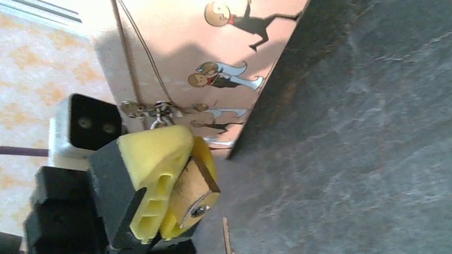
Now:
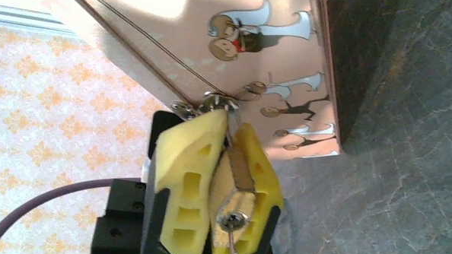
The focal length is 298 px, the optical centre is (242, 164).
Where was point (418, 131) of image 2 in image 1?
[299, 150]
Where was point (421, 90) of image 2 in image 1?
[303, 118]
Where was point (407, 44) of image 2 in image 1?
[296, 78]
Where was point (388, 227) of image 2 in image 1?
[273, 228]
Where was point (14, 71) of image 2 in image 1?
out of view
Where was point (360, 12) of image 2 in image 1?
hidden
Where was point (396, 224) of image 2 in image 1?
[279, 226]
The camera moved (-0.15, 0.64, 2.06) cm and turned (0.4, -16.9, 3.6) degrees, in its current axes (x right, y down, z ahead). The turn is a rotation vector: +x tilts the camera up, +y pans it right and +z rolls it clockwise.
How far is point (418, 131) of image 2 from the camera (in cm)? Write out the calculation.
Match in image 1: (299, 150)
Lens distortion: small
Without the rotation = (299, 150) rotated by (-0.4, 16.9, -3.6) degrees = (397, 144)
Disparity in x = 397 - 418 = -21 px
Pixels from centre = 397 - 242 = 155 px
Depth = (focal length * move right - pixels from centre * move ahead) / disparity = (298 * (-0.15) - 155 * 2.06) / (-21) = (-44.7 - 319.3) / (-21) = -364 / (-21) = 17.3 cm
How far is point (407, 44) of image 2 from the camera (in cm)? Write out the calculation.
Match in image 1: (296, 78)
Lens distortion: small
Without the rotation = (296, 78) rotated by (-0.4, 16.9, -3.6) degrees = (388, 65)
Disparity in y = 65 - 44 = 21 px
Pixels from centre = 65 - 164 = -99 px
Depth = (focal length * move down - pixels from centre * move ahead) / disparity = (298 * 0.64 - (-99) * 2.06) / 21 = (190.72 - (-203.94)) / 21 = 394.66 / 21 = 18.8 cm
